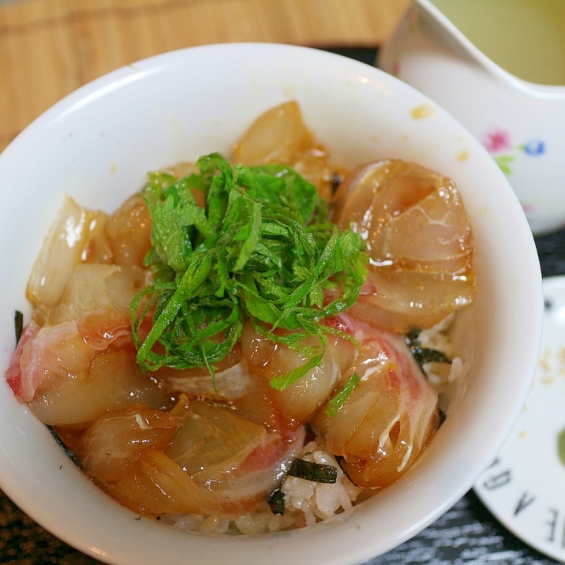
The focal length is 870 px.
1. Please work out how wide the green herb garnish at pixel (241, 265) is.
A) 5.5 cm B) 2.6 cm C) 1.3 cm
A
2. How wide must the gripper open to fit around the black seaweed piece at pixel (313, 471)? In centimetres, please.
0.4 cm
